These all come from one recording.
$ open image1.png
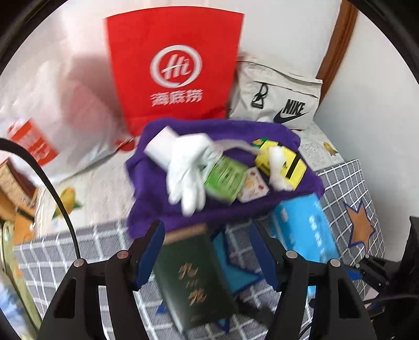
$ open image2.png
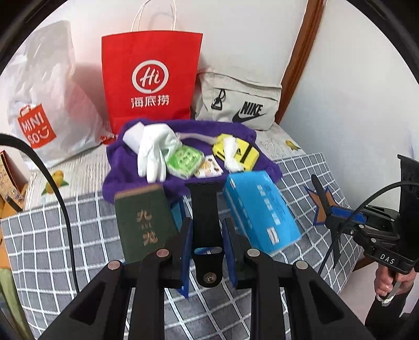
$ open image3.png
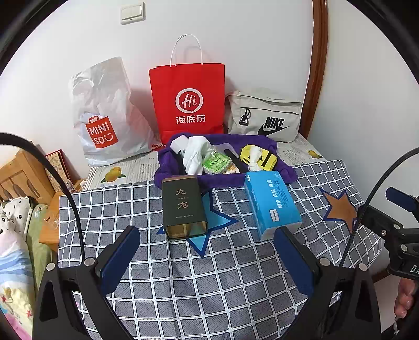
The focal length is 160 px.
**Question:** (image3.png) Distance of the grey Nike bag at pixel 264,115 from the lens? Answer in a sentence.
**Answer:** From the lens, the grey Nike bag at pixel 264,115 is about 515 millimeters away.

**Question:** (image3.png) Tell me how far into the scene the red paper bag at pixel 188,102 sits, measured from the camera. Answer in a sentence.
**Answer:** The red paper bag at pixel 188,102 lies at roughly 457 millimeters from the camera.

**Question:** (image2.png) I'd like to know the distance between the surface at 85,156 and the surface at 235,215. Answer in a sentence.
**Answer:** The vector from the surface at 85,156 to the surface at 235,215 has a length of 371 millimeters.

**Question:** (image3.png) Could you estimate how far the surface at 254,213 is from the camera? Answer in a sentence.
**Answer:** As far as I can tell, the surface at 254,213 is 336 millimeters from the camera.

